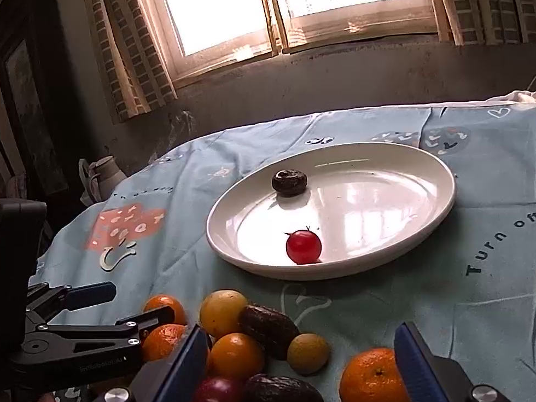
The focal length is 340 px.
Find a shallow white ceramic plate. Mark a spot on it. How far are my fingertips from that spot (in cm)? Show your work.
Where the fingertips would meet: at (306, 335), depth ≈ 12.9 cm
Shallow white ceramic plate: at (417, 170), depth ≈ 35.7 cm
Ahead = object depth − fingertip depth = 35.7 − 12.9 = 22.8 cm
Right of the fingertips ≈ 12.7 cm
Down from the fingertips ≈ -11.8 cm
Distance = √(ahead² + right² + down²) = √(22.8² + 12.7² + (-11.8)²) = 28.6 cm
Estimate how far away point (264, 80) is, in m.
1.118
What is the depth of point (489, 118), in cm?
45.9
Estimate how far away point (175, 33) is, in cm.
116.1
